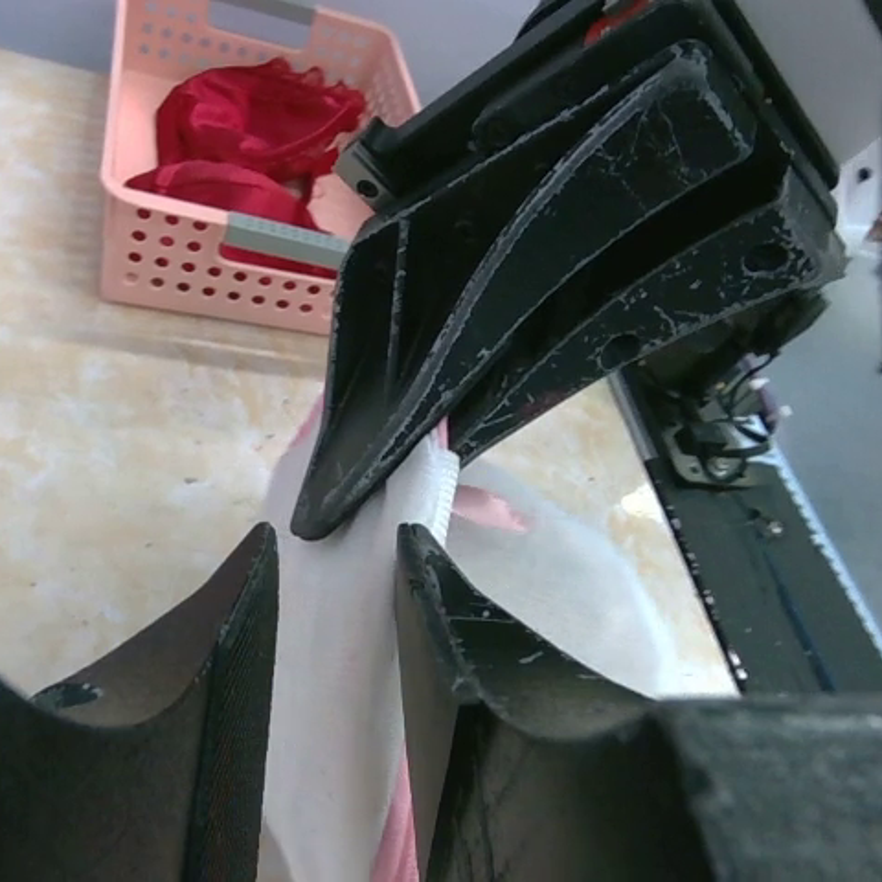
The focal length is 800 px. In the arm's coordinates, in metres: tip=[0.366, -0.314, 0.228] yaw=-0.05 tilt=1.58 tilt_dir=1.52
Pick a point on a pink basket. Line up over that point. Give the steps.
Pink basket: at (166, 234)
Where the gripper would land: (290, 640)
Gap right in the picture ≈ -0.057 m
Gap up in the picture ≈ 0.276 m
Picture right, in the arm's axes = (cos(yaw), sin(yaw)) = (cos(-0.05), sin(-0.05)) = (0.999, -0.050)
Picture up, in the arm's axes = (-sin(yaw), cos(yaw)) = (0.050, 0.999)
Move = gap right × picture right + gap up × picture up = -0.057 × (0.999, -0.050) + 0.276 × (0.050, 0.999) = (-0.043, 0.279) m
Target = tip + move = (0.366, -0.314) + (-0.043, 0.279) = (0.323, -0.035) m
Distance to move = √((-0.043)² + 0.279²) = 0.282 m
Lined up to begin with (within 0.02 m)? 0.282 ≥ 0.02, so no
